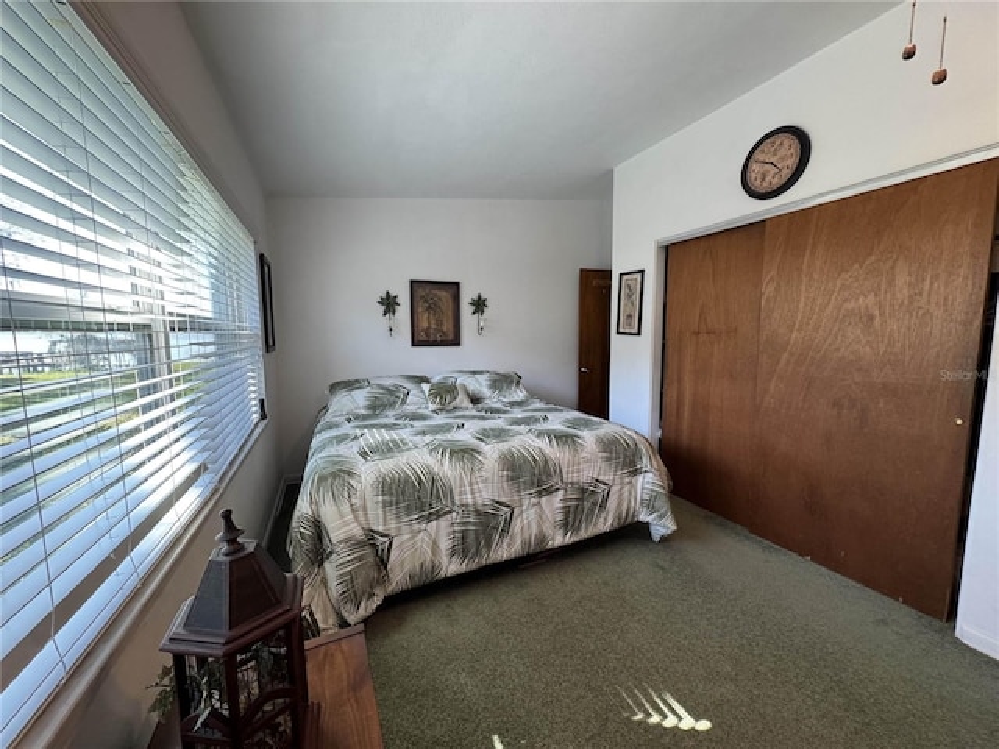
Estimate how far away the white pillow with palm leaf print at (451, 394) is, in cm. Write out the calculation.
Opposite edges: (425, 397), (468, 394)
Real span ~ 33.7 cm
Span in the image = sqrt((468 - 425)**2 + (397 - 394)**2) = 43 px
Focal length ~ 420 px
Distance from the camera = focal length * real span / span in the image = 420 * 33.7 / 43 = 329.2 cm
